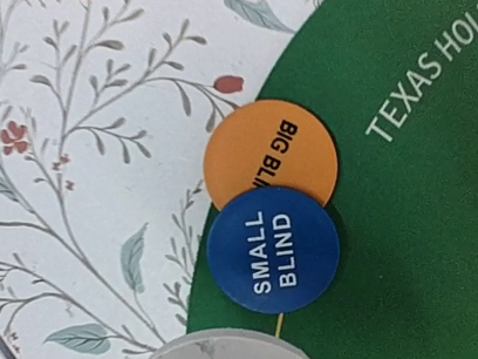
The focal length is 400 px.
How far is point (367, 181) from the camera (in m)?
0.143
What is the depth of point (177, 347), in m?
0.080
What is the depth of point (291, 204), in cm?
13.8
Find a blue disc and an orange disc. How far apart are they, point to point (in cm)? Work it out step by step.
Blue disc: pixel (274, 251), depth ≈ 14.1 cm
Orange disc: pixel (272, 143), depth ≈ 14.0 cm
Gap in the image plane ≈ 3.8 cm
Depth gap = 14.1 − 14.0 = 0.1 cm
Total distance = √(gap in the image plane² + depth gap²) = √(3.8² + 0.1²) = 3.8 cm
